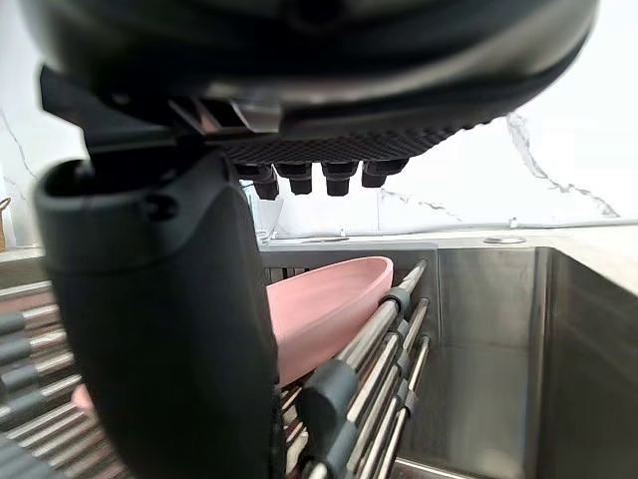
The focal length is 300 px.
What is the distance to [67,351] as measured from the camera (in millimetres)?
196

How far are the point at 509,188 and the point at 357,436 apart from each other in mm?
327

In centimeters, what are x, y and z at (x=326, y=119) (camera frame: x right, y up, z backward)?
(0.1, 2.5, -6.0)

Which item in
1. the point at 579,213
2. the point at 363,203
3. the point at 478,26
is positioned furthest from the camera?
the point at 363,203

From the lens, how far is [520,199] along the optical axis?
326mm

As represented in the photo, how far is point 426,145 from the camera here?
0.241 feet

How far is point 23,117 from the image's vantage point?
732 millimetres

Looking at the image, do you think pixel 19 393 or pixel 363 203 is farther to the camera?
pixel 363 203

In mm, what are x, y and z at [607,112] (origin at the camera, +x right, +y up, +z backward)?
(276, 128, -286)

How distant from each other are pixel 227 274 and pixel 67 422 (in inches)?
8.21

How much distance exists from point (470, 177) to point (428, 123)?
322 mm

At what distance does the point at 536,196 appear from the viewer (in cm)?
32.0

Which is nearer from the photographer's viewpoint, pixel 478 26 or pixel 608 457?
pixel 478 26

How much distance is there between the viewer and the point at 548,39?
48mm

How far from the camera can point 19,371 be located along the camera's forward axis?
0.174 metres

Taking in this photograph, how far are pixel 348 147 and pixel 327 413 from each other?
72 mm

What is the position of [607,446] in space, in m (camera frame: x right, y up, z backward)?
(0.123, -0.087, -0.126)

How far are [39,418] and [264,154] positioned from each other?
8.62 inches

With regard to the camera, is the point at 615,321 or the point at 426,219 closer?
the point at 615,321

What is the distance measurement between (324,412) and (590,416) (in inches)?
5.59

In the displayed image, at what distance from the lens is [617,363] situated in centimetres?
11.7

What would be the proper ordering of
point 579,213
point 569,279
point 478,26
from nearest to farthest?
1. point 478,26
2. point 569,279
3. point 579,213

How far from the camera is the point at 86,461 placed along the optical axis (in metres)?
0.168
